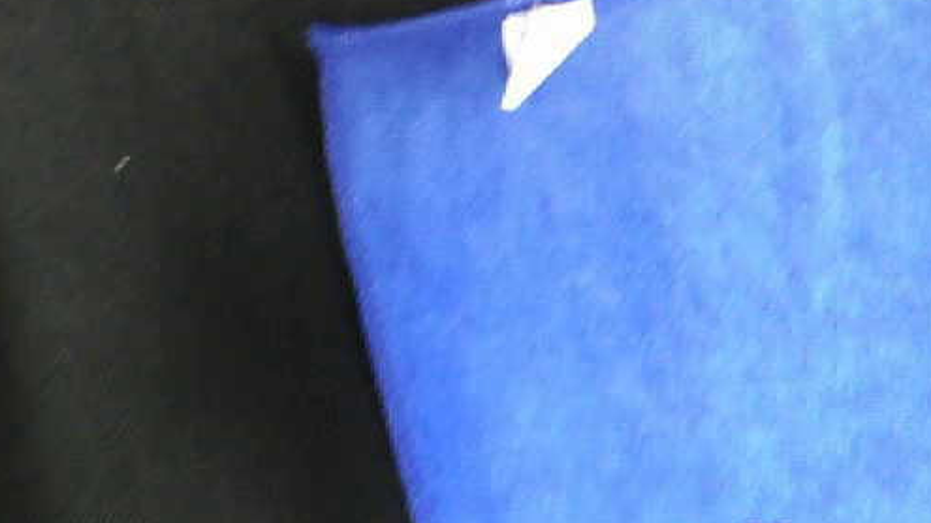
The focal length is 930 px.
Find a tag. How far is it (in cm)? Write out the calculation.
Pixel: (542, 44)
Opposite edges: (507, 15), (558, 65)
Apparent size = sqrt((558 - 507)^2 + (65 - 15)^2) = 71 px
Physical size ≈ 2.0 cm
Distance = focal length * physical size / apparent size = 930 * 2.0 / 71 = 26.2 cm
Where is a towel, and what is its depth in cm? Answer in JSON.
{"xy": [693, 358], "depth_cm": 27.9}
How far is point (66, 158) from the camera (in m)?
0.254
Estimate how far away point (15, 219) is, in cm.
25.4
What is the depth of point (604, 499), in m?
0.279
